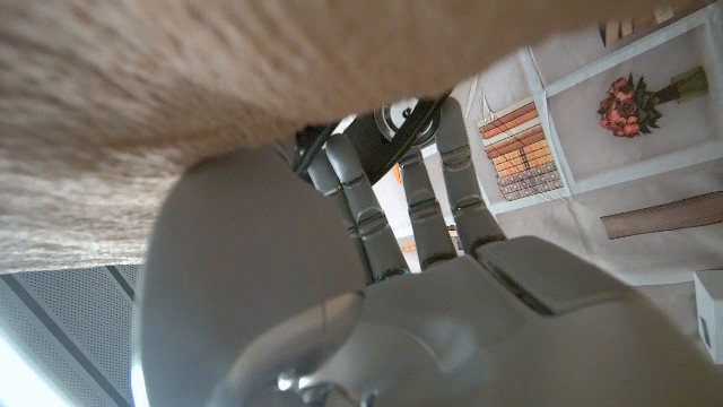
How far away from the viewer does point (x=655, y=59) sit in millimetres? A rough figure will do. Use a full sentence.
Answer: The depth at point (x=655, y=59) is 383 millimeters.
point (x=554, y=58) vs point (x=472, y=101), which is further away
Use a full sentence.
Answer: From the camera's viewpoint, the farther of point (x=554, y=58) and point (x=472, y=101) is point (x=472, y=101).
How much distance separates the camera from point (x=529, y=198) in millimetres? A rough figure will do. Use a full sentence.
Answer: Measured from the camera, point (x=529, y=198) is 551 millimeters away.
